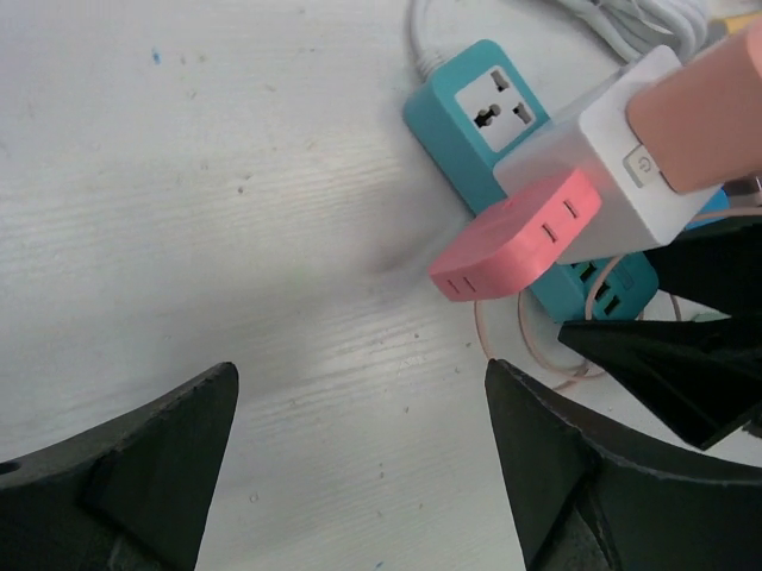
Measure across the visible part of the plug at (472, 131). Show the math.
Real size: about 5.5 cm
Opposite edges: (434, 160), (529, 89)
Apparent size = sqrt((529 - 434)^2 + (160 - 89)^2) = 119 px
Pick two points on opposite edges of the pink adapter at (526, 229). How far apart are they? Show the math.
Real size: about 6.7 cm
Opposite edges: (450, 299), (586, 176)
Apparent size = sqrt((586 - 450)^2 + (299 - 176)^2) = 183 px
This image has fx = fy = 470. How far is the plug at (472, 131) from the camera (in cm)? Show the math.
Depth = focal length * real size / apparent size = 470 * 5.5 / 119 = 21.7 cm
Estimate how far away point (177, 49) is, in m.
0.196
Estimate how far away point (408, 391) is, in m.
0.248
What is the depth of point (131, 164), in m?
0.192
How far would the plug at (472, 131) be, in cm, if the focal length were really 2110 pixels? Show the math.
Depth = focal length * real size / apparent size = 2110 * 5.5 / 119 = 97.5 cm
